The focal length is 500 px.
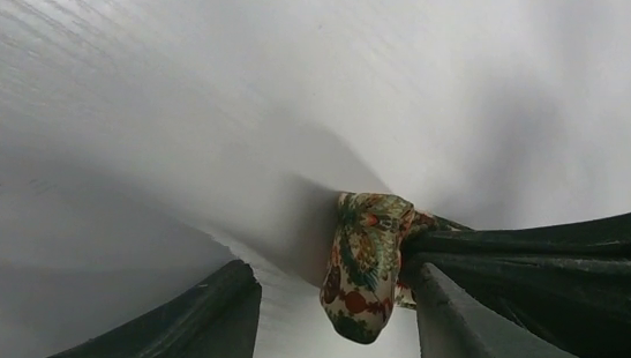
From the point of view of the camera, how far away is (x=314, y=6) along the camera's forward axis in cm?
14.3

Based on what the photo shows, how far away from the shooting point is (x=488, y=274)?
0.17 metres

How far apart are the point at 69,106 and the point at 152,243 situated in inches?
1.53

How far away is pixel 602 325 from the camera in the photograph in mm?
145

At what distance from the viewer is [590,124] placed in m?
0.27

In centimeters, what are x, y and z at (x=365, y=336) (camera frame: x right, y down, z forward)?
(1.4, 4.4, 13.8)

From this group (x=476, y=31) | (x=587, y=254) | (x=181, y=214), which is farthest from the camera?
(x=476, y=31)

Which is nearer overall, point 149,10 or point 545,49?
point 149,10

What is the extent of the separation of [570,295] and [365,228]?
0.229ft

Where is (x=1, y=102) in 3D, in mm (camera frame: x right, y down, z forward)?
(-62, -15, 104)

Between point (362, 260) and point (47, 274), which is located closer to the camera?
point (47, 274)

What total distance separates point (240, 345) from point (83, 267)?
1.66 inches

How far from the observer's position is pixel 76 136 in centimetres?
11.4

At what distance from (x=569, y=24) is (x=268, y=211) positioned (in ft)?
0.57

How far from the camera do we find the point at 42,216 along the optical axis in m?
0.11

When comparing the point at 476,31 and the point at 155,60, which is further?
the point at 476,31

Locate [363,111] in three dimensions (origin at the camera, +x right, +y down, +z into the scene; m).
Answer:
(0.016, -0.022, 0.165)

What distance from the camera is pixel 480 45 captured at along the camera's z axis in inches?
7.61

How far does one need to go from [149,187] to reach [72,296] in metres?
0.03

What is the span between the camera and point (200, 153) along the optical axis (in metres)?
0.13

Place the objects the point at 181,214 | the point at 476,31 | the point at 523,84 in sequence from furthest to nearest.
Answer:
1. the point at 523,84
2. the point at 476,31
3. the point at 181,214

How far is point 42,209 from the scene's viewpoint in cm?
11.3

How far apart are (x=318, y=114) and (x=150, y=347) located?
0.295 ft
